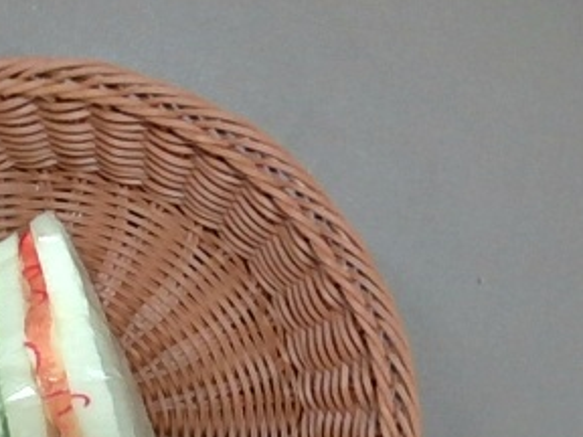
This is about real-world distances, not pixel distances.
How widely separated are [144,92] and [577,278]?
0.219 meters

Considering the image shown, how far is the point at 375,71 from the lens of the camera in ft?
1.190

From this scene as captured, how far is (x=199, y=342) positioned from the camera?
32.7cm

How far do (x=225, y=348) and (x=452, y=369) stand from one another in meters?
0.108

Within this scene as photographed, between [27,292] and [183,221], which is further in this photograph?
[183,221]

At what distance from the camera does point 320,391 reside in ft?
1.069

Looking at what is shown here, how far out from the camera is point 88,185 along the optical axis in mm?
325

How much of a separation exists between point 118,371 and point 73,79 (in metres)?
0.107

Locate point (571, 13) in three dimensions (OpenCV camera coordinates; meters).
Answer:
(0.125, -0.092, 0.382)

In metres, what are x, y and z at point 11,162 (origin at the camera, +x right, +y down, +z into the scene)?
(-0.116, -0.023, 0.314)

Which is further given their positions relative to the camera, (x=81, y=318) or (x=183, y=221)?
(x=183, y=221)

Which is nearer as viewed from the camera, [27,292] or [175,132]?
[27,292]

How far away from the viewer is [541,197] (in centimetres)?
37.7

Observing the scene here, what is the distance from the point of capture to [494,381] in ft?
1.213

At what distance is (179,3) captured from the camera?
34.6 centimetres

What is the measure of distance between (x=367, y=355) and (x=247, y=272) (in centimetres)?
6.6

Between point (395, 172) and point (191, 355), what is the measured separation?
123 mm

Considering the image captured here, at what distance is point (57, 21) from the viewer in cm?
33.5

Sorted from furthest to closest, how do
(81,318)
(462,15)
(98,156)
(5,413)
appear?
(462,15)
(98,156)
(81,318)
(5,413)

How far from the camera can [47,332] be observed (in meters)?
0.257

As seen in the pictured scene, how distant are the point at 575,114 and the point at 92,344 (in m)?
0.248

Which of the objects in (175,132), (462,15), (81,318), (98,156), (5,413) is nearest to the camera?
(5,413)

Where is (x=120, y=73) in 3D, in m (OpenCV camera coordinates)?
(-0.062, -0.052, 0.283)
